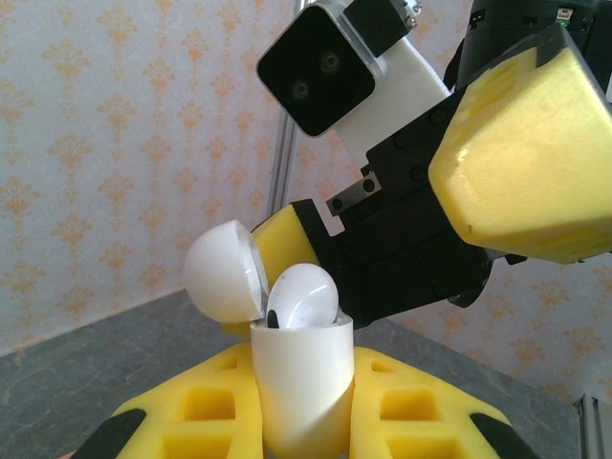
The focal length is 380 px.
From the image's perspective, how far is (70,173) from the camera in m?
0.554

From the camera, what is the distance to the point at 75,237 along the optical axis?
59.0cm

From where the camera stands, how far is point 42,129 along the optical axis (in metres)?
0.508

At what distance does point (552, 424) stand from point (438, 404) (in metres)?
0.688

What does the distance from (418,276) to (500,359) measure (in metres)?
0.712

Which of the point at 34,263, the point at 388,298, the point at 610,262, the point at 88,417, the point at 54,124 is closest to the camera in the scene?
the point at 388,298

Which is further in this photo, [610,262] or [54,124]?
[610,262]

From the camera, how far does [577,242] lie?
0.075 meters

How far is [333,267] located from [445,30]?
2.273 ft

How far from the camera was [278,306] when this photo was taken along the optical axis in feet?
0.238

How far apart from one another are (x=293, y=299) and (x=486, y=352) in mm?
802

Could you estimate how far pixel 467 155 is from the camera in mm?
67

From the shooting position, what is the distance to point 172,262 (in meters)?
0.768

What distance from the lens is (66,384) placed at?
499mm

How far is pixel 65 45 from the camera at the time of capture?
0.499m

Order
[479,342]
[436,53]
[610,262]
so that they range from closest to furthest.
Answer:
1. [610,262]
2. [436,53]
3. [479,342]

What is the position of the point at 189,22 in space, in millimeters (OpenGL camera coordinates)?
(-189, 352, -631)

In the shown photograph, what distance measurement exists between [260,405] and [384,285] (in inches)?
4.14

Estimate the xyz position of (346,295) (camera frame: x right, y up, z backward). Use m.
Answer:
(0.020, -0.029, -0.164)

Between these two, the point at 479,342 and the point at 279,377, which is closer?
the point at 279,377

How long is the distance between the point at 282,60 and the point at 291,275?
107mm

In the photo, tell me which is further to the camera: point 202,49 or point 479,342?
point 479,342

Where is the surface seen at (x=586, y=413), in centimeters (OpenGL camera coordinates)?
(46.7, -30.0, -61.1)
